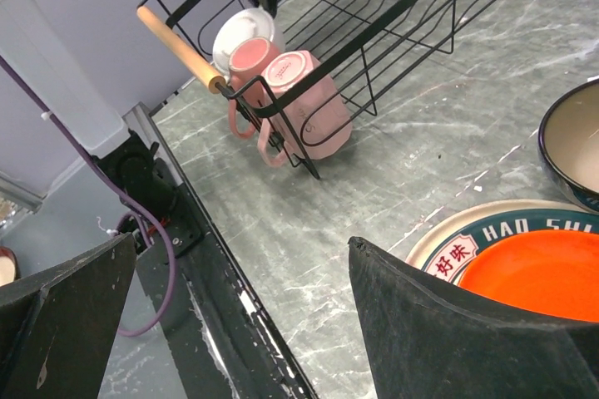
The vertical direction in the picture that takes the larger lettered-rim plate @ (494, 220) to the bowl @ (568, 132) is up.
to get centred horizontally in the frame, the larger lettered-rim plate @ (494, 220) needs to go left.
